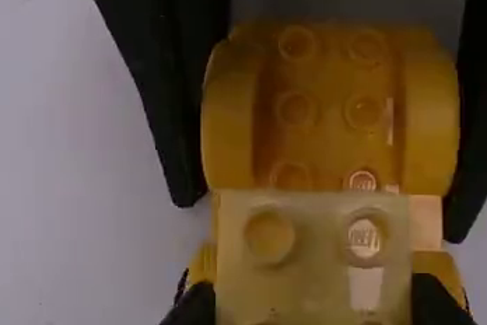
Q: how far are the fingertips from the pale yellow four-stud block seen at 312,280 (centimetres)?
1.0 cm.
